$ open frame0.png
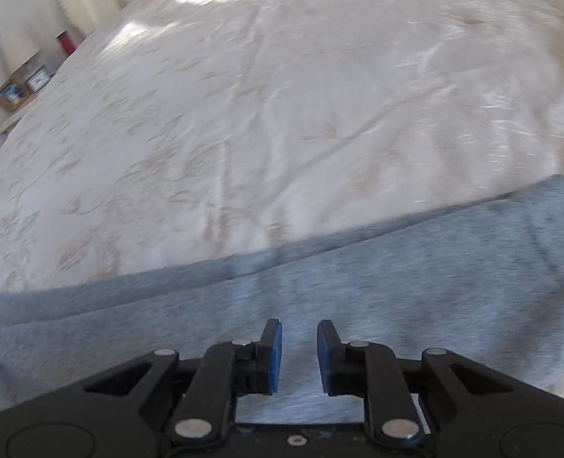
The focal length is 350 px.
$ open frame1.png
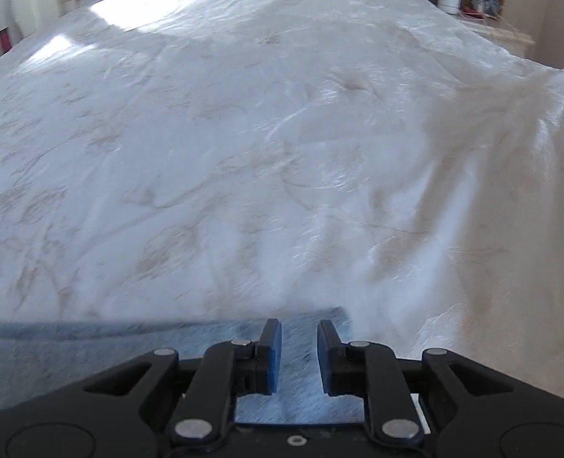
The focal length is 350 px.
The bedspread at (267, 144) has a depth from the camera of 39 cm.
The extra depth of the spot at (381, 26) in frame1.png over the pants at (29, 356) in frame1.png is 51 cm.
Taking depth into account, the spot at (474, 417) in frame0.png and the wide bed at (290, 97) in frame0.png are 41 cm apart.
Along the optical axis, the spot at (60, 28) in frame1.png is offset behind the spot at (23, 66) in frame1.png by 14 cm.
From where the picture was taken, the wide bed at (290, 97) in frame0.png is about 41 cm away.
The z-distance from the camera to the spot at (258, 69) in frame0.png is 49 cm.
